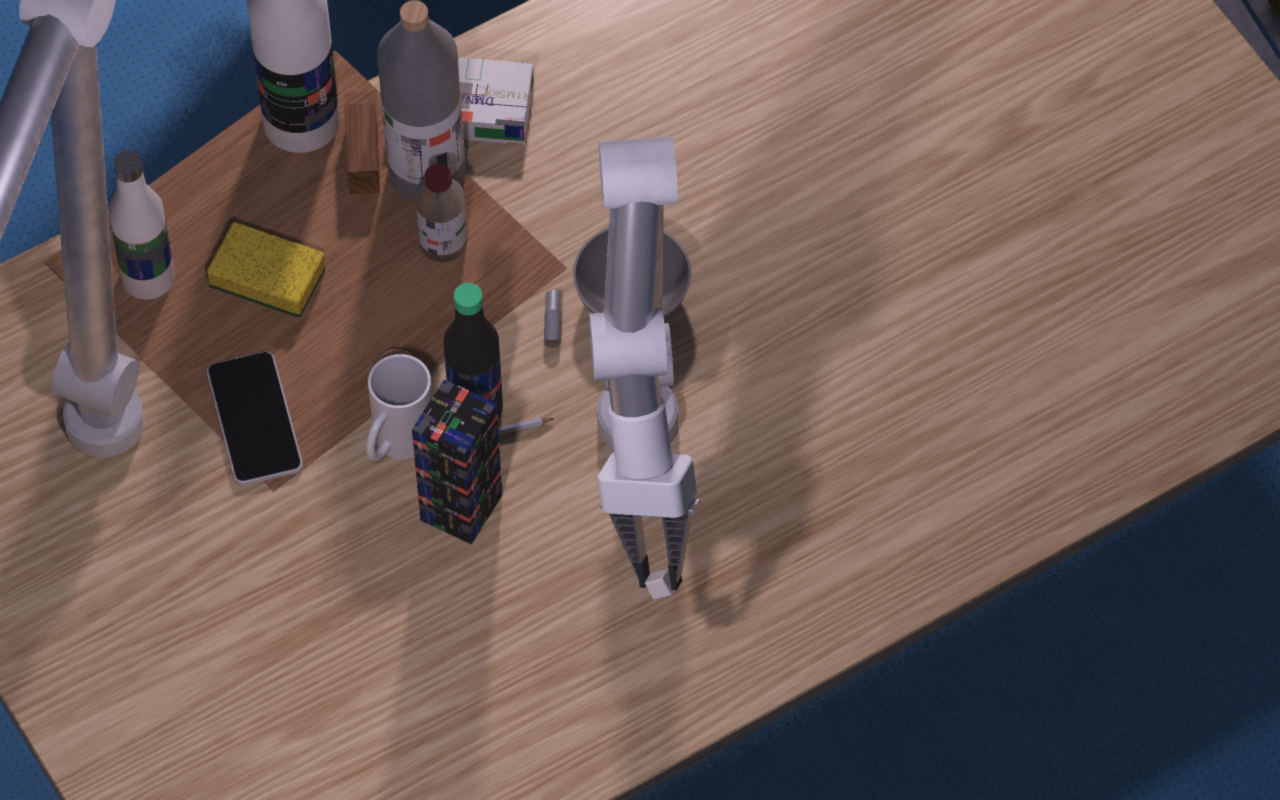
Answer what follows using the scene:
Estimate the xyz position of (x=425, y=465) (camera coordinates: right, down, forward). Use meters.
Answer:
(-0.227, 0.069, 4.956)

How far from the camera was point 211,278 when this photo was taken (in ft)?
17.080

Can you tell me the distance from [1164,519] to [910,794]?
20.11 inches

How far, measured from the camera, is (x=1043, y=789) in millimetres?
5749

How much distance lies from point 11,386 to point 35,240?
1.029 metres

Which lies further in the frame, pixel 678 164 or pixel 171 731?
pixel 678 164

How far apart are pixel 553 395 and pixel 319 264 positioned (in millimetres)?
304

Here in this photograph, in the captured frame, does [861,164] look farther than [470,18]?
No

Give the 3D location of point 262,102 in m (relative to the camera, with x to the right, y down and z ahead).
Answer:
(-0.426, -0.335, 5.269)

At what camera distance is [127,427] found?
5094mm

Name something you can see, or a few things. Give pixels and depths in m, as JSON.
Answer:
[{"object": "phone", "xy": [254, 418], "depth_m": 5.128}, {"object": "bottle", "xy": [473, 347], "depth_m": 4.997}]

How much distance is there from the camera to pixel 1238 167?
530.1 cm

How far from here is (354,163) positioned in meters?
5.253

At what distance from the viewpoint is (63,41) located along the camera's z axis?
4547mm

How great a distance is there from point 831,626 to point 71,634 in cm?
81.3

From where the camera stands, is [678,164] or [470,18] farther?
[470,18]

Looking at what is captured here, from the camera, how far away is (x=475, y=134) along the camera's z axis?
5.312 m

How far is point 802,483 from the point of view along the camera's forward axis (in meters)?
5.093
